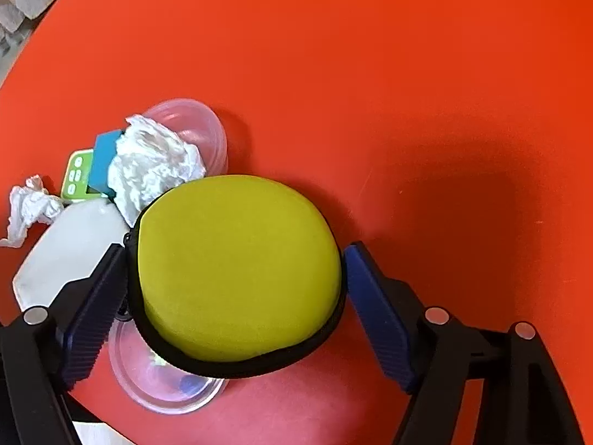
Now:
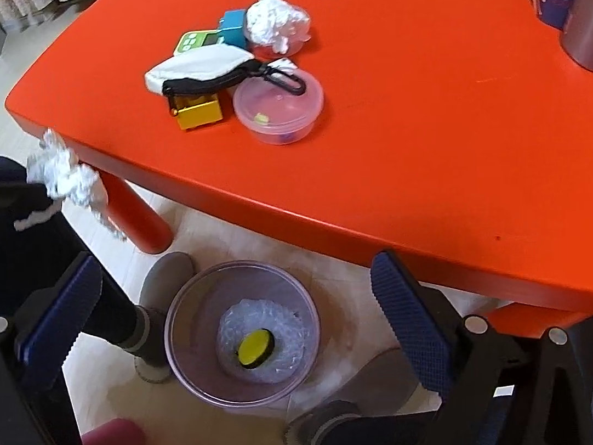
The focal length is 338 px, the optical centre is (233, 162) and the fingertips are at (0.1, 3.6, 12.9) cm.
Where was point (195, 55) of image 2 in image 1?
[61, 239]
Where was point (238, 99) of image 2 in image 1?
[113, 346]
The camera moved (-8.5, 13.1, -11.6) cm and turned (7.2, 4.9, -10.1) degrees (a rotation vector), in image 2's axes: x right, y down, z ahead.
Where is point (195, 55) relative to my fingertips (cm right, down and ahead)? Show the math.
In image 1: (61, 239)
Lens distortion: significant, but it mostly cancels in the depth
Without the rotation = (61, 239) rotated by (-7.2, -4.9, 10.1) degrees = (0, 253)
Shift in y = 253 − 55 = 198 px
Pixels from centre = 253 − 162 = 91 px
Depth = (focal length × move down − pixels from centre × move ahead) / shift = (338 × 13.1 − 91 × (-11.6)) / 198 = (4427.8 − (-1055.6)) / 198 = 5483.4 / 198 = 27.7 cm
Right of the camera ≈ -3.2 cm
Down from the camera ≈ -9.1 cm
From the fingertips = (right, down, depth) − fingertips = (-3.2, -9.1, 27.7) − (0.1, 3.6, 12.9) = (-3.3, -12.7, 14.8) cm
Between the fingers? no
